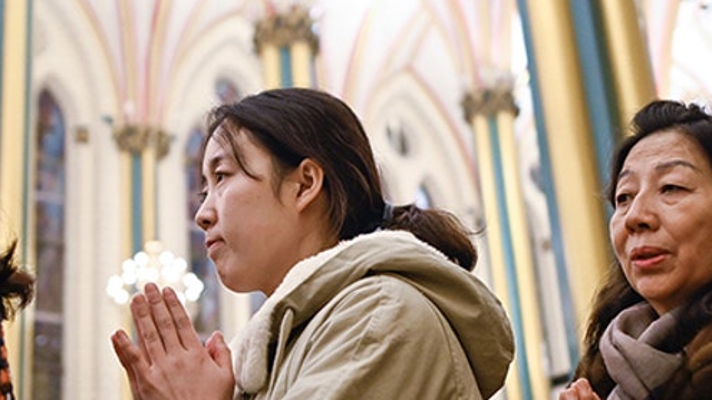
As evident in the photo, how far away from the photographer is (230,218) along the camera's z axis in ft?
5.28

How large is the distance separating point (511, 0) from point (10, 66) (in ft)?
22.2

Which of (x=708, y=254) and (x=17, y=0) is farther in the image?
(x=17, y=0)

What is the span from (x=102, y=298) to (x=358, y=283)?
12.4m

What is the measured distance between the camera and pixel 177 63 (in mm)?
15043

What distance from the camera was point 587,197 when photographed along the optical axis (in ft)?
15.6

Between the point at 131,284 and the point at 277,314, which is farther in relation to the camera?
the point at 131,284

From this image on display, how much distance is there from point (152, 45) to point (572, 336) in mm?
10575

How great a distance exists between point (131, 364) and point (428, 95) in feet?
53.6

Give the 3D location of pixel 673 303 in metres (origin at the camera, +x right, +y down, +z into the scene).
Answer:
(0.46, 0.15, 1.66)

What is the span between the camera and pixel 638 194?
1726 mm

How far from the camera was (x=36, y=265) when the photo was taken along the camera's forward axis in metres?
12.5

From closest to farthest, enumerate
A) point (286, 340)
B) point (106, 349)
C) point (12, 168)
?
point (286, 340) → point (12, 168) → point (106, 349)

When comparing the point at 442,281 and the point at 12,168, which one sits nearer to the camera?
the point at 442,281

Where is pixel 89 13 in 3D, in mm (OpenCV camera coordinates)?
(-3440, -2395, 14647)

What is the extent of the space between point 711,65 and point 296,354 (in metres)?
18.0

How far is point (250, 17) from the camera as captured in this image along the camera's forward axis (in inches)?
488

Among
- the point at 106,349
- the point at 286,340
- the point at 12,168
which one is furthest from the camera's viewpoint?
the point at 106,349

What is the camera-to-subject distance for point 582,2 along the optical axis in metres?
5.14

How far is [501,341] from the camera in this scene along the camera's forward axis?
148 centimetres

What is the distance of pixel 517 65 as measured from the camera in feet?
50.7

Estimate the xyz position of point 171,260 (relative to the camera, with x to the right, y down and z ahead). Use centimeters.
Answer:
(-180, 59, 1093)

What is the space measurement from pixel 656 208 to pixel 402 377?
1.89 feet
